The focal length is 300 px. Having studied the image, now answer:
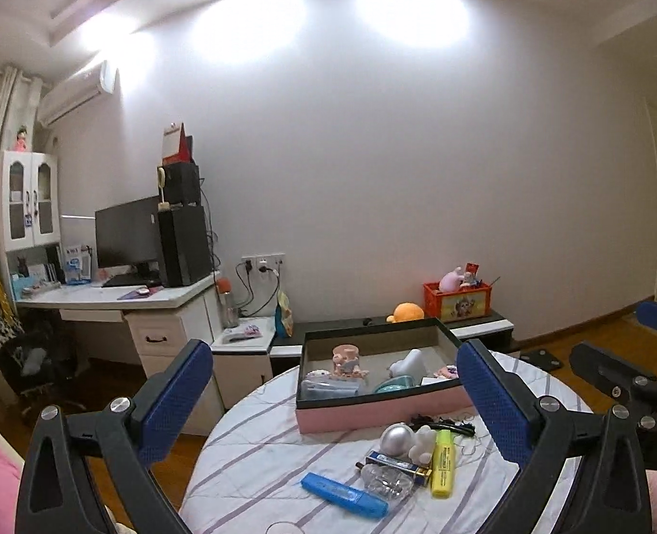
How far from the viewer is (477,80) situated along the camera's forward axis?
53.56 inches

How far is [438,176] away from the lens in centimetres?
148.2

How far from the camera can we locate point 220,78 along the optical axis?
138.7 centimetres

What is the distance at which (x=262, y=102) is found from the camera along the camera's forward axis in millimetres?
1418

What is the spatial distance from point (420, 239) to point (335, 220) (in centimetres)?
46.8

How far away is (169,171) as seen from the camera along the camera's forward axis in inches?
47.65

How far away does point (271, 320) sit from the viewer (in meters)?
1.56

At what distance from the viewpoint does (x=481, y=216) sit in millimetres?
1518

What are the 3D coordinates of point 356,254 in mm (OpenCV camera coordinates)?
(146, -68, 1563)

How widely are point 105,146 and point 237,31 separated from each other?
1165mm

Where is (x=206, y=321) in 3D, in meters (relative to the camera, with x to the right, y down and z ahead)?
(-0.583, 0.262, 1.318)

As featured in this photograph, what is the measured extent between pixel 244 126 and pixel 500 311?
186.9 cm

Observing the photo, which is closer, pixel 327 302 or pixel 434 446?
pixel 434 446

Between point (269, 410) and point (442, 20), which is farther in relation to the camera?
point (442, 20)

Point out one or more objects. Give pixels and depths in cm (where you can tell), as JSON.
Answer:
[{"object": "striped cloth", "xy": [253, 448], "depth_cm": 33.7}, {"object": "blue marker", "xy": [344, 494], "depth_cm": 24.6}, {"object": "silver ball", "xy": [397, 439], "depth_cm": 30.1}, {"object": "pink cup", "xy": [345, 354], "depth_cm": 48.0}, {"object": "yellow highlighter", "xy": [443, 463], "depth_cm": 26.9}, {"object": "clear case", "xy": [330, 386]}]

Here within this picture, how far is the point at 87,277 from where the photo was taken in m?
1.56

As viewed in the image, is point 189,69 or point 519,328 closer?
point 189,69

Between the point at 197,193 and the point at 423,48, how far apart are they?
5.066 ft
